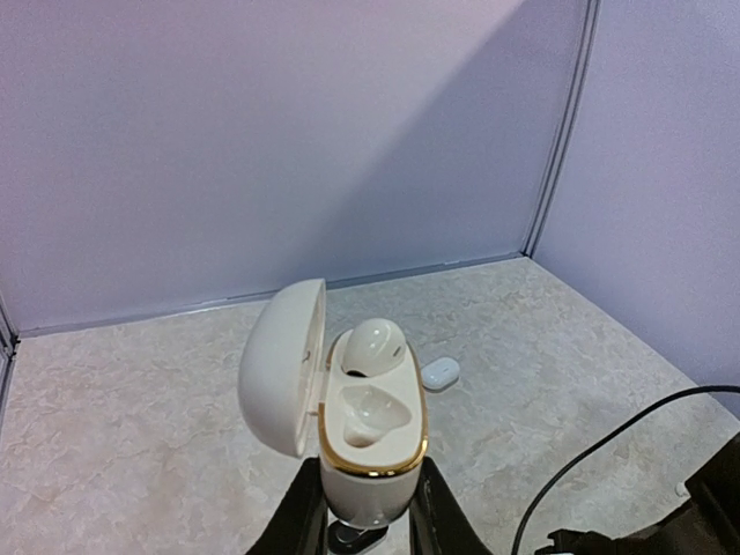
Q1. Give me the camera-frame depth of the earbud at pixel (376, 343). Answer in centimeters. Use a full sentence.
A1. From where the picture was taken, the earbud at pixel (376, 343) is about 9.1 cm away.

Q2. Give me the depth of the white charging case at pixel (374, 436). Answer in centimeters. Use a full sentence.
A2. From where the picture was taken, the white charging case at pixel (374, 436) is about 7.5 cm away.

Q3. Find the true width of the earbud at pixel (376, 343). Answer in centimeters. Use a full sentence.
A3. The earbud at pixel (376, 343) measures 1.4 cm across.

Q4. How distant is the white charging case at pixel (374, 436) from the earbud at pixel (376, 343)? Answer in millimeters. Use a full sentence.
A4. The earbud at pixel (376, 343) and the white charging case at pixel (374, 436) sit about 23 mm from each other.

